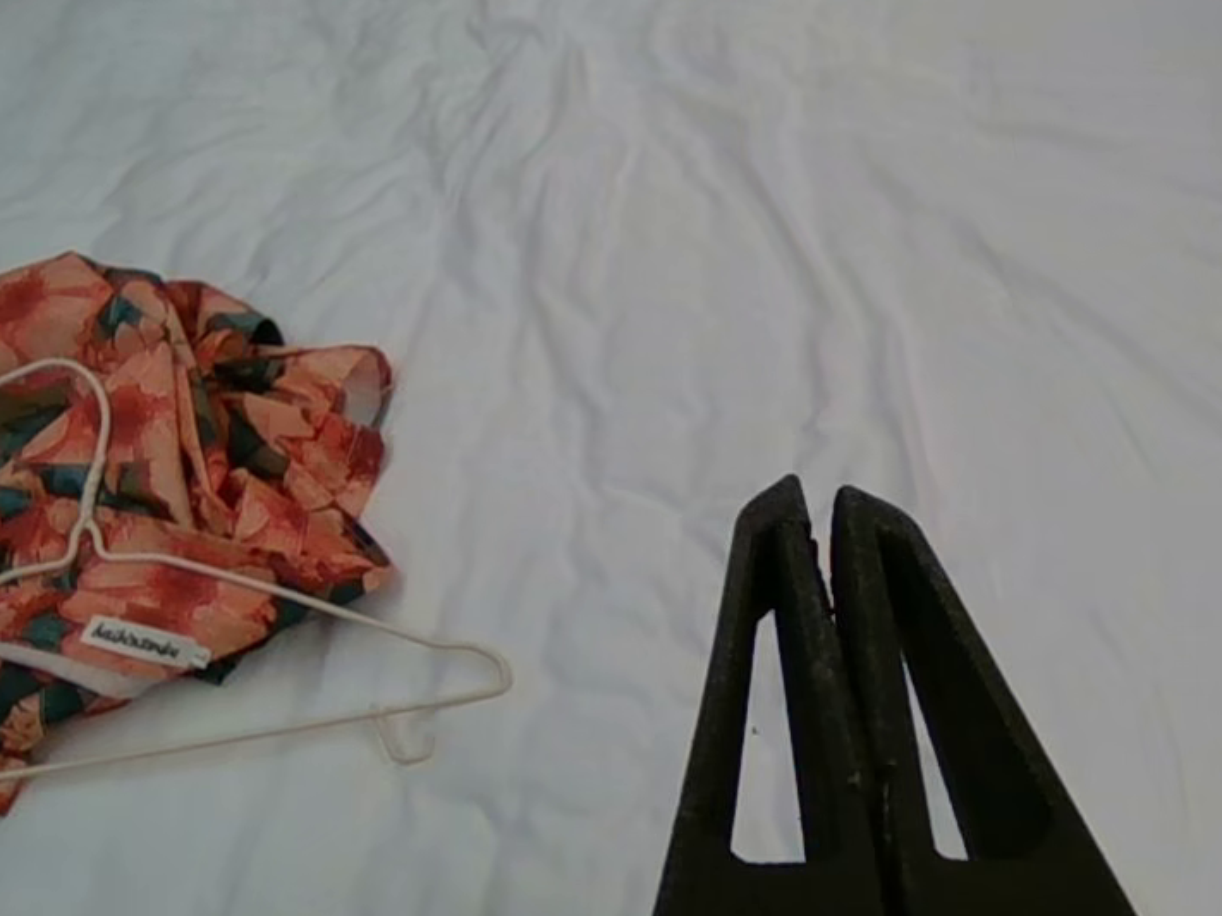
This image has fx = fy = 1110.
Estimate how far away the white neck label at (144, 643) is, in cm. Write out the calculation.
True size ≈ 6.1 cm
Edge pixels: (85, 627), (208, 660)
Size in the image = √((208 − 85)² + (660 − 627)²) = 127 px
Depth = focal length × true size ÷ size in the image = 1110 × 6.1 ÷ 127 = 53.3 cm
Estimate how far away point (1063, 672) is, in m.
0.581
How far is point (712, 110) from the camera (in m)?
0.837
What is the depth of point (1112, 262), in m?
0.740
